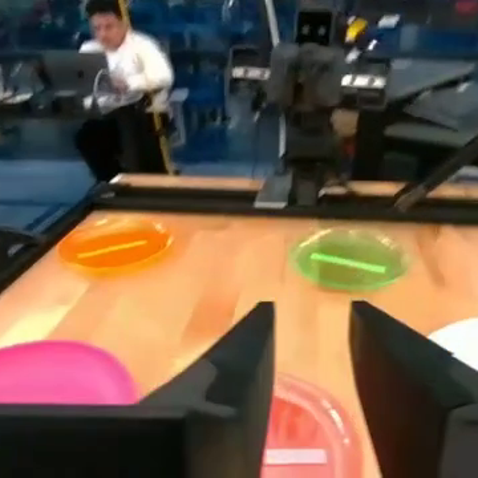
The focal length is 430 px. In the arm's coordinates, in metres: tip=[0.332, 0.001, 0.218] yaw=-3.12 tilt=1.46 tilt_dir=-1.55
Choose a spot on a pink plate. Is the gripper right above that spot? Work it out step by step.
Pink plate: pixel (37, 372)
Going straight down, the gripper lands: below the image
Error right in the image ≈ -0.221 m
Error up in the image ≈ 0.203 m
Image right, in the arm's axes = (cos(yaw), sin(yaw)) = (cos(-3.12), sin(-3.12)) = (-1.000, -0.022)
Image up, in the arm's axes = (-sin(yaw), cos(yaw)) = (0.022, -1.000)
Move = error right × image right + error up × image up = -0.221 × (-1.000, -0.022) + 0.203 × (0.022, -1.000) = (0.225, -0.198) m
Target = tip + move = (0.332, 0.001) + (0.225, -0.198) = (0.557, -0.197) m
Length of the move = √(0.225² + (-0.198)²) = 0.300 m
Lined up (within 0.02 m)? 0.300 ≥ 0.02, so no
